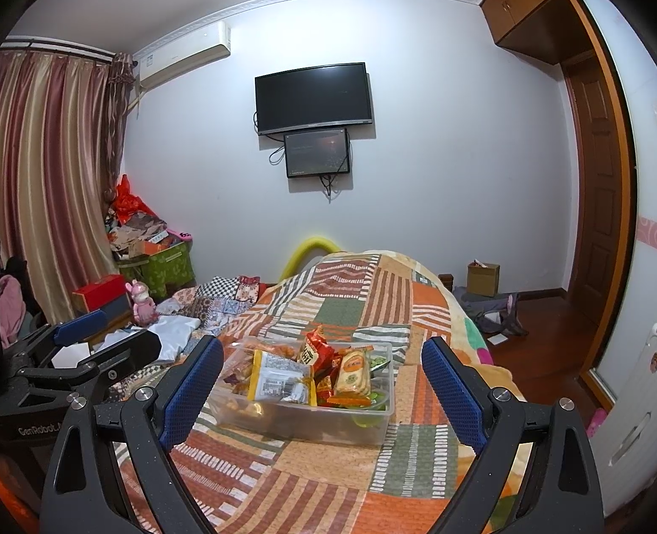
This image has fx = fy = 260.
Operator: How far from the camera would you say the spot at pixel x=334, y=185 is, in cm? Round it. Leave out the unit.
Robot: 164
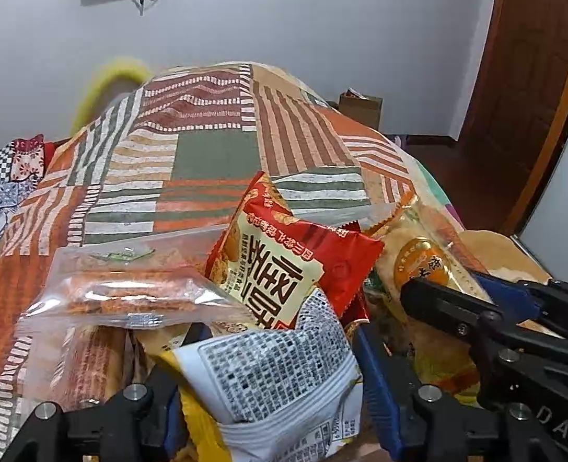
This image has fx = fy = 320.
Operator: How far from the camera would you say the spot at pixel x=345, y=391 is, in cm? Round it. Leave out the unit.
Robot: 9
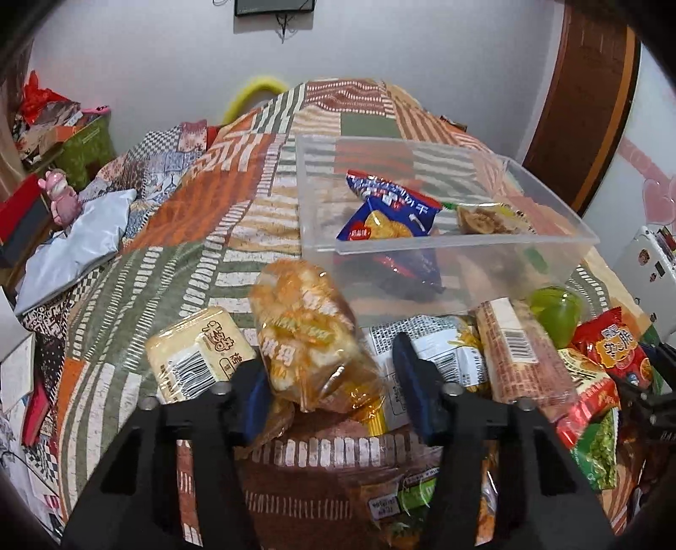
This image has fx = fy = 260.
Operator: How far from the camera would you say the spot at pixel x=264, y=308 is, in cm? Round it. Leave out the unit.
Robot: 10
